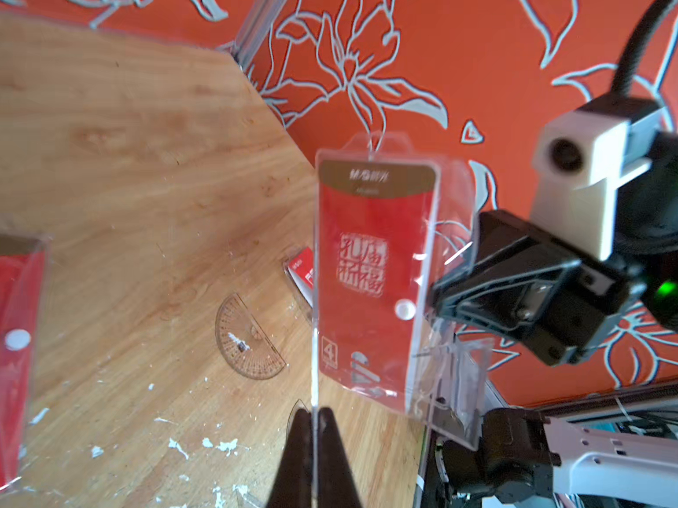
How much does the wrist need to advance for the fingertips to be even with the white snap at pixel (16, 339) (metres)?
0.091

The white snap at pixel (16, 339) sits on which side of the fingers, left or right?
left

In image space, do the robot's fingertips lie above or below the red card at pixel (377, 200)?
Below.

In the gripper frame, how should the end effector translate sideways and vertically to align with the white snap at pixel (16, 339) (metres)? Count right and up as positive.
(-0.200, -0.049)

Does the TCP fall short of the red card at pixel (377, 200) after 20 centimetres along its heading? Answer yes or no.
No.

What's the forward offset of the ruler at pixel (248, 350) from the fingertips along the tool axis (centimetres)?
18.1

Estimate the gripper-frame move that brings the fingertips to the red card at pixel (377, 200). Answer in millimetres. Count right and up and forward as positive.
(+38, +36, +107)

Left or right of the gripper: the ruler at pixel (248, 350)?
left

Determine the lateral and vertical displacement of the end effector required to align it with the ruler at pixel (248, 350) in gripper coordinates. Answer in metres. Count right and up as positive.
(-0.071, -0.144)

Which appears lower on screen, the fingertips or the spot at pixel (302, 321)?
The fingertips.

